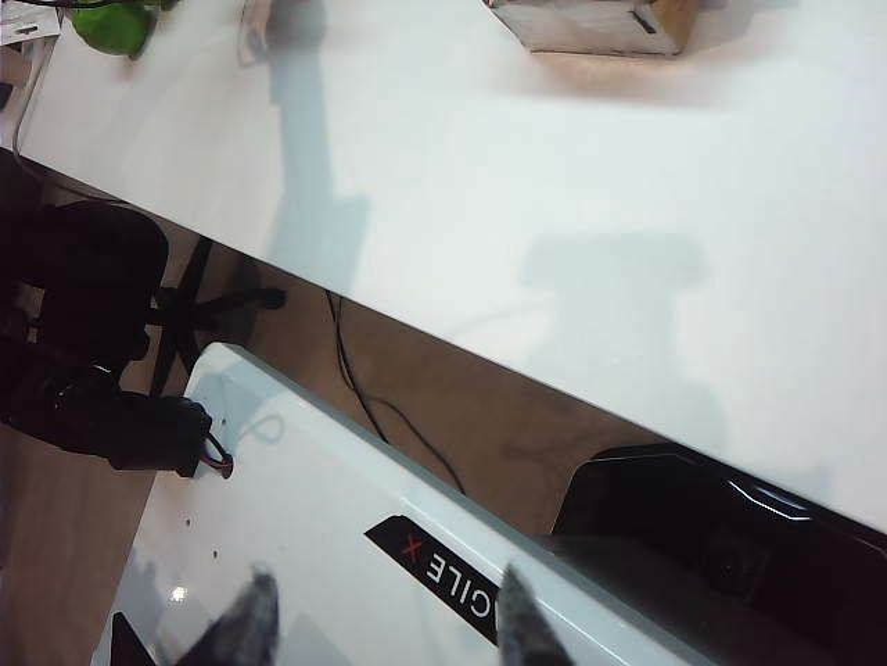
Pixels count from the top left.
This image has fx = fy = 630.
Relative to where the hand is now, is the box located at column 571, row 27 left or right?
Right, judging by the image.
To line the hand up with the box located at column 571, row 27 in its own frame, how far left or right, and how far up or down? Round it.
You'd move 6 centimeters to the right and 4 centimeters up.
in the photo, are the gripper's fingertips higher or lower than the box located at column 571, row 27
The gripper's fingertips are lower in the photo.
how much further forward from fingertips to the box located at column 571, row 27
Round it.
Close to 30 centimeters.
